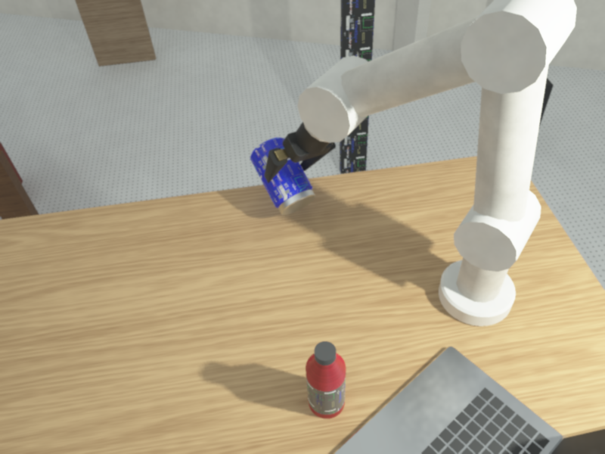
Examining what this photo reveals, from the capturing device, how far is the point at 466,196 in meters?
1.133

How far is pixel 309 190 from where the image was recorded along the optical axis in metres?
1.034

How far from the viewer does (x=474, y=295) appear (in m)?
0.897

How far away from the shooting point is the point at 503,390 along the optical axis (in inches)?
32.34

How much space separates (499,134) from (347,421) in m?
0.471

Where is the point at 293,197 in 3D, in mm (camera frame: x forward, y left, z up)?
(1016, 18, 55)

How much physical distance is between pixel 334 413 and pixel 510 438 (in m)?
0.256

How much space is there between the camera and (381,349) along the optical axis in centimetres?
89.3

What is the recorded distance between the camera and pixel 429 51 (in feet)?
2.206

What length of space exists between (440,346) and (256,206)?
18.81 inches

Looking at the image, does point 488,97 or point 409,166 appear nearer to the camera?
point 488,97

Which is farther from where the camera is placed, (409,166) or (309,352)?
(409,166)

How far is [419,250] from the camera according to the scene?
1.037 meters

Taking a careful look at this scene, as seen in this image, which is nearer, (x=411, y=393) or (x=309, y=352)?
(x=411, y=393)

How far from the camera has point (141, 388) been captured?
86.4 cm

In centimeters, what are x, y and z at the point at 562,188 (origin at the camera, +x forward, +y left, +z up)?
(242.0, -117.8, 17.7)

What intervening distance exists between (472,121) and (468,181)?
176.6 centimetres
